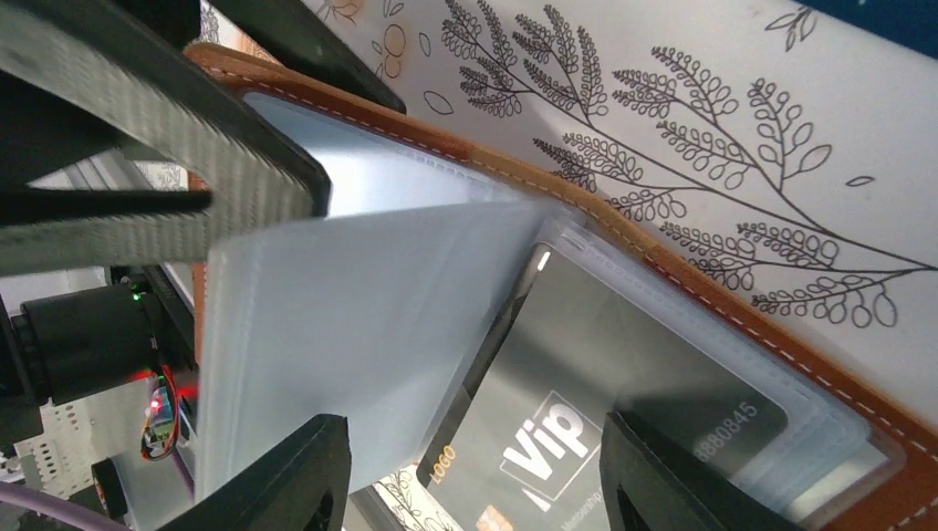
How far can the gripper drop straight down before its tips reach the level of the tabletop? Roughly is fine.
1 inch
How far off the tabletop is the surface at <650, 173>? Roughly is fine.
0 inches
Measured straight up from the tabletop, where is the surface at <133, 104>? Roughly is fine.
3 inches
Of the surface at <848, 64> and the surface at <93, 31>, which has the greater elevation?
The surface at <93, 31>
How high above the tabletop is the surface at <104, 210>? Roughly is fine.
3 inches
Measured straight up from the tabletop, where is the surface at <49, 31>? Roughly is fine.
3 inches
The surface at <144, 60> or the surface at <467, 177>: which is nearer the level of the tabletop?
The surface at <467, 177>
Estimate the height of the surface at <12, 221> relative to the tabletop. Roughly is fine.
3 inches
